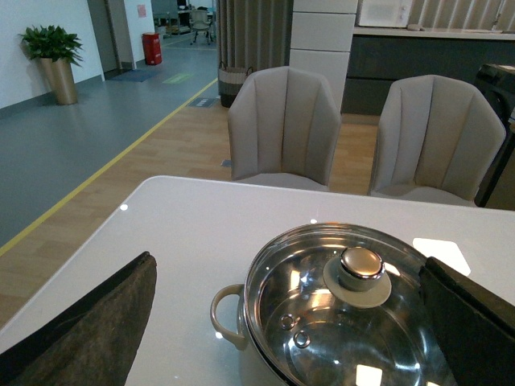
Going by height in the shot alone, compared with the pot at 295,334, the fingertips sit higher.
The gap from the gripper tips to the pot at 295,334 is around 32.5 cm.
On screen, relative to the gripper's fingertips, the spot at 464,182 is higher.
